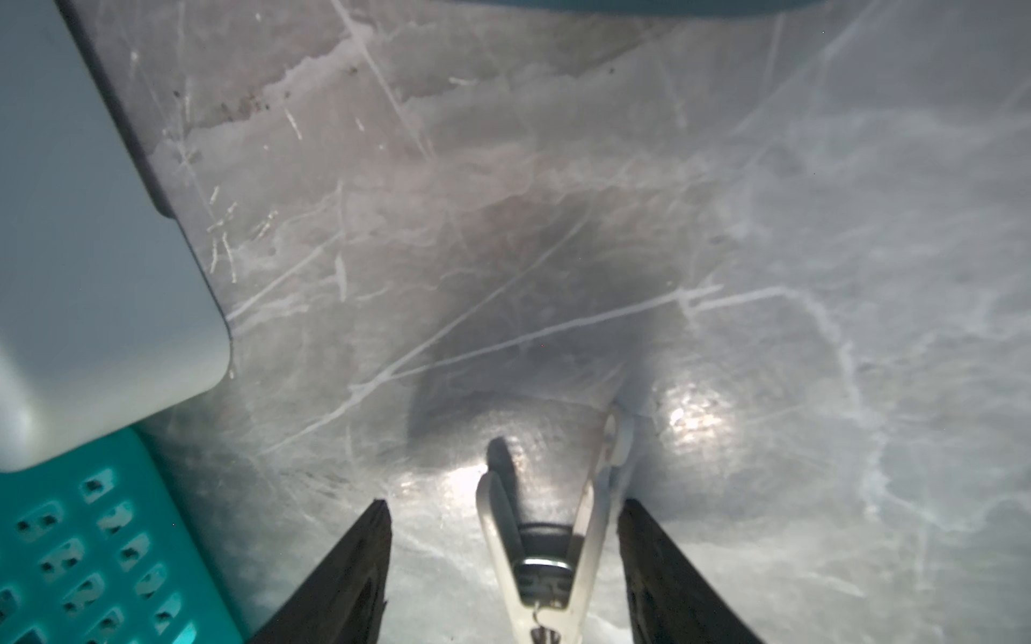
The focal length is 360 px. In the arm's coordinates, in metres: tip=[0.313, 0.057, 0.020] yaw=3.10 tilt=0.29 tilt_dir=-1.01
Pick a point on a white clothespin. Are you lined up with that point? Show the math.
White clothespin: pixel (549, 535)
Where the gripper would land: (511, 498)
Gap right in the picture ≈ 0.010 m
Gap up in the picture ≈ -0.012 m
Picture right, in the arm's axes = (cos(yaw), sin(yaw)) = (cos(3.10), sin(3.10)) = (-0.999, 0.042)
Picture up, in the arm's axes = (-sin(yaw), cos(yaw)) = (-0.042, -0.999)
Move = gap right × picture right + gap up × picture up = 0.010 × (-0.999, 0.042) + (-0.012) × (-0.042, -0.999) = (-0.009, 0.012) m
Goal = tip + move = (0.313, 0.057) + (-0.009, 0.012) = (0.304, 0.069) m
Length of the move = √((-0.009)² + 0.012²) = 0.015 m
Lined up (within 0.02 m)? 0.015 < 0.02, so yes
